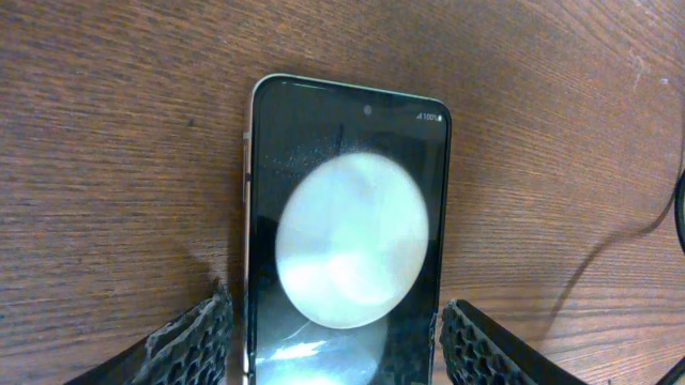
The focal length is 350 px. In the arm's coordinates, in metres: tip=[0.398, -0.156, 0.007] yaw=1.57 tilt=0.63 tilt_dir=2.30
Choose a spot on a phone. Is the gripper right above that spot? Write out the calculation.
Phone: pixel (348, 142)
Spot straight below the gripper: (339, 316)
Error right in the picture: about -0.001 m
Error up in the picture: about 0.047 m
Picture right, in the arm's axes = (cos(yaw), sin(yaw)) = (cos(1.57), sin(1.57)) = (0.001, 1.000)
Picture up, in the arm's axes = (-sin(yaw), cos(yaw)) = (-1.000, 0.001)
Move = error right * picture right + error up * picture up = -0.001 * (0.001, 1.000) + 0.047 * (-1.000, 0.001) = (-0.047, -0.001) m
Target = tip + move = (0.398, -0.156) + (-0.047, -0.001) = (0.351, -0.157) m
Distance to move = sqrt((-0.047)^2 + (-0.001)^2) = 0.047 m
Lined up (within 0.02 m)? 0.047 >= 0.02, so no
